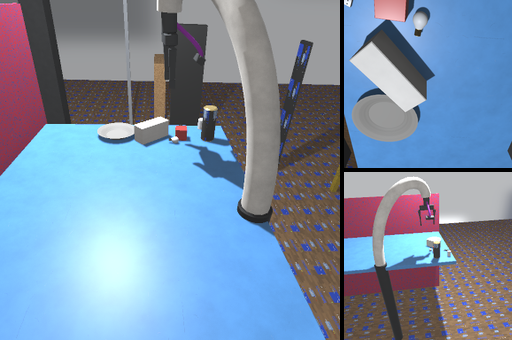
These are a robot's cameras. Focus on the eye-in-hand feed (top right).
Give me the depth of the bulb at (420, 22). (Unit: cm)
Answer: 26.1
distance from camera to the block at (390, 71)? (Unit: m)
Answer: 0.262
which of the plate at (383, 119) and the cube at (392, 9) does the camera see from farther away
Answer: plate
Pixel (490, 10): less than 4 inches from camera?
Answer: Nope.
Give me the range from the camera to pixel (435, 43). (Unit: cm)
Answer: 30.7
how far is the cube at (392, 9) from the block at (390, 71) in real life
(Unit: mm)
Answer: 91
